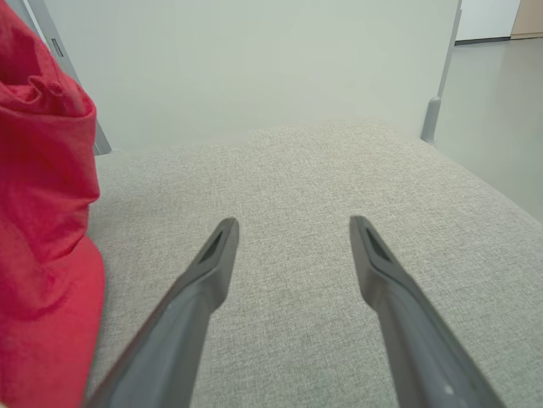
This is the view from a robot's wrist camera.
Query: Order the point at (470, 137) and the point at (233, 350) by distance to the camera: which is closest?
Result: the point at (233, 350)
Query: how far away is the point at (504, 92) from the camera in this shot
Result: 196.4 cm
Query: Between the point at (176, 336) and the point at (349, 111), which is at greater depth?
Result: the point at (349, 111)
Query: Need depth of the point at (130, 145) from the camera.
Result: 74.5 cm
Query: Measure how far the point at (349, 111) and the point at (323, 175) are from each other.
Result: 58.8 cm
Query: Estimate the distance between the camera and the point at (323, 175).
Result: 30.8 cm
